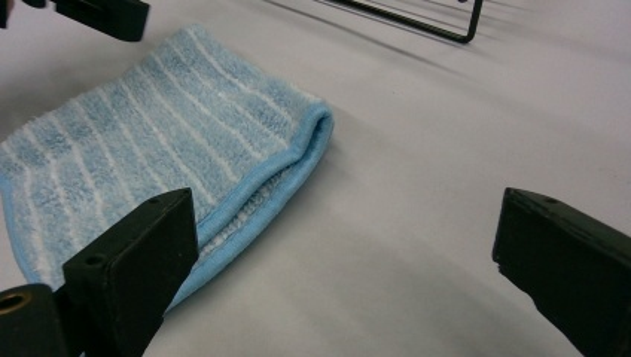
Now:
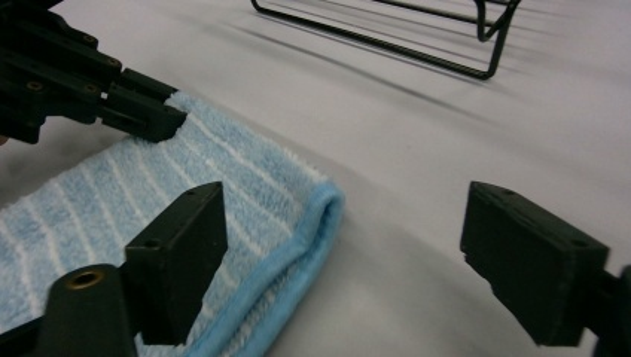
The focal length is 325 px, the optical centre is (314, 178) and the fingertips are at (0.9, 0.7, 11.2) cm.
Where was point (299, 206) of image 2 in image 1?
[295, 123]
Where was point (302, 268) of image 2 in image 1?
[293, 173]
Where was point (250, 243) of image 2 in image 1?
[253, 151]
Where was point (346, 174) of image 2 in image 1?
[337, 111]
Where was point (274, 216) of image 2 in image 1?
[274, 134]
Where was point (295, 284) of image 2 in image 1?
[287, 185]
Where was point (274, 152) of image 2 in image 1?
[278, 82]
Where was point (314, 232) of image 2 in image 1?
[307, 142]
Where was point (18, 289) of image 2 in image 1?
[48, 183]
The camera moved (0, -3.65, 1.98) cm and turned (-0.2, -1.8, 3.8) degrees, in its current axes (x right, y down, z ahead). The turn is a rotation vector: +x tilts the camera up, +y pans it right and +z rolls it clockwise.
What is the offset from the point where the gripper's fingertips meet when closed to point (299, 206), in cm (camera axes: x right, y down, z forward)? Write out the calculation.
Same point in image 1: (295, 123)
Lens distortion: small
Corrected for the turn = (295, 123) rotated by (0.2, 1.8, -3.8) degrees = (302, 123)
Disparity in y = 123 - 206 = -83 px
Pixels from centre = 123 - 178 = -55 px
Depth = (focal length · move down - pixels from centre · move ahead) / disparity = (325 · (-3.65) - (-55) · 1.98) / (-83) = (-1186.25 - (-108.9)) / (-83) = -1077.35 / (-83) = 13.0 cm
Right of the camera = (x - centre x) · depth / focal length = (299 - 314) · 13.0 / 325 = -0.6 cm
Down from the camera = (y - centre y) · depth / focal length = (206 - 178) · 13.0 / 325 = 1.1 cm
Offset = (right, down, depth) - fingertips = (-0.6, 1.1, 13.0) - (0.9, 0.7, 11.2) = (-1.5, 0.4, 1.8) cm
Between the fingers? no
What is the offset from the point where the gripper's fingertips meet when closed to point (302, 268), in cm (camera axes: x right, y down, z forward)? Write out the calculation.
Same point in image 1: (293, 173)
Lens distortion: small
Corrected for the turn = (293, 173) rotated by (0.2, 1.8, -3.8) degrees = (303, 173)
Disparity in y = 173 - 268 = -95 px
Pixels from centre = 173 - 178 = -5 px
Depth = (focal length · move down - pixels from centre · move ahead) / disparity = (325 · (-3.65) - (-5) · 1.98) / (-95) = (-1186.25 - (-9.9)) / (-95) = -1176.35 / (-95) = 12.4 cm
Right of the camera = (x - centre x) · depth / focal length = (302 - 314) · 12.4 / 325 = -0.5 cm
Down from the camera = (y - centre y) · depth / focal length = (268 - 178) · 12.4 / 325 = 3.4 cm
Offset = (right, down, depth) - fingertips = (-0.5, 3.4, 12.4) - (0.9, 0.7, 11.2) = (-1.4, 2.7, 1.2) cm
Between the fingers? no
